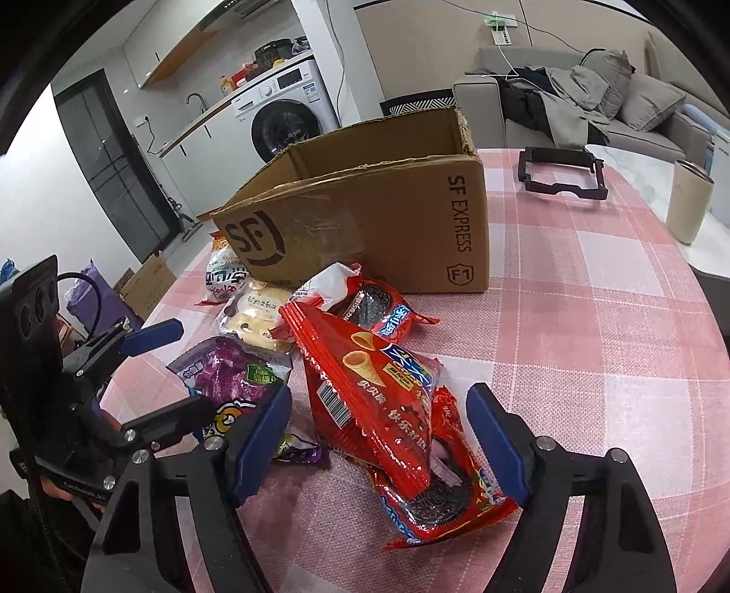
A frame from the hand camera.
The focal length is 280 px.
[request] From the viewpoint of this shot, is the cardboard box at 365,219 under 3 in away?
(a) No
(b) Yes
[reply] (a)
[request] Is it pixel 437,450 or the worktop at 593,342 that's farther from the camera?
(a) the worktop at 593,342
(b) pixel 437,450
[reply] (a)
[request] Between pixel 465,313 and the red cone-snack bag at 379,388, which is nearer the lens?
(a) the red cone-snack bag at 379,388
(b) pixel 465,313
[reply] (a)
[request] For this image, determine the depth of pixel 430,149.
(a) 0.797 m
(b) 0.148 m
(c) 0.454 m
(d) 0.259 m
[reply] (d)
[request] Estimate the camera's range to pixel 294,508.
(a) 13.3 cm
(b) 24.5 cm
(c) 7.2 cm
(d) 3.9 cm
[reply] (a)
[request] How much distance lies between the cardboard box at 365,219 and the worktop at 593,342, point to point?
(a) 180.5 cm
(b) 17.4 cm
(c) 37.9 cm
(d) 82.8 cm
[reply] (b)
